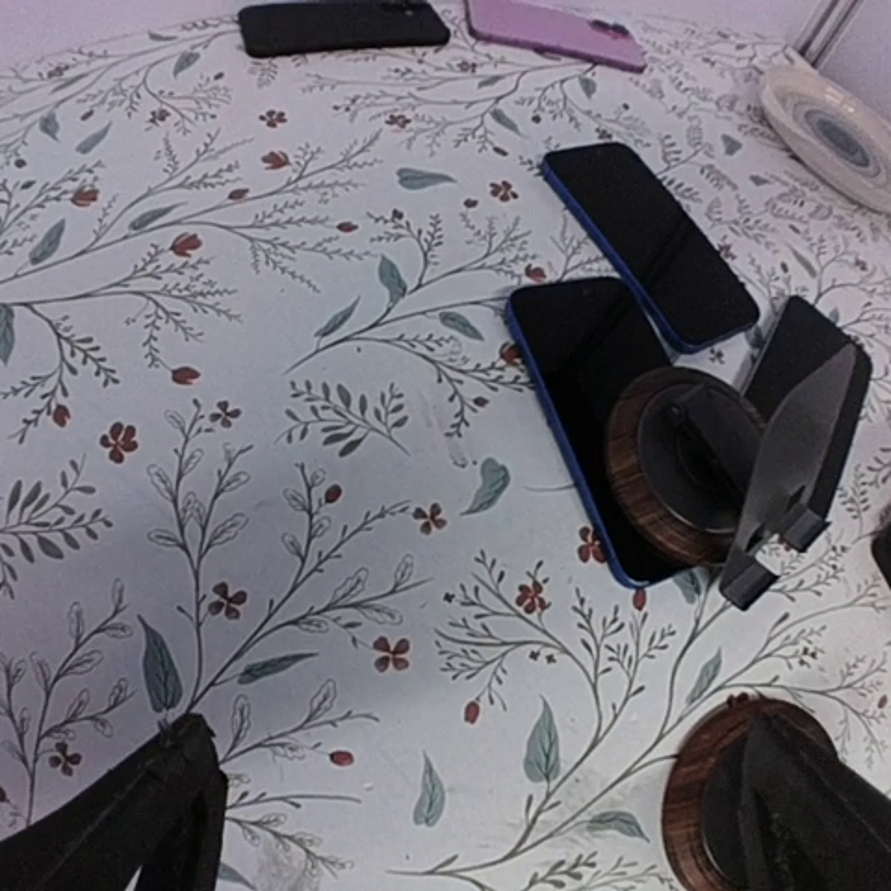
Q: what correction lines the end effector up with the small dark phone near column 275, row 28? horizontal and vertical
In centimeters, please. Positive means right and down.
A: -14.1, -18.6
Q: The round wood-rimmed phone stand near column 672, row 496 is how far from the camera? In centimeters, please.
A: 24.8
Q: Determine the left-right offset of the round wood-rimmed phone stand near column 672, row 496 from the fingertips. In centimeters, please. Use signs: + is right.
A: +7.8
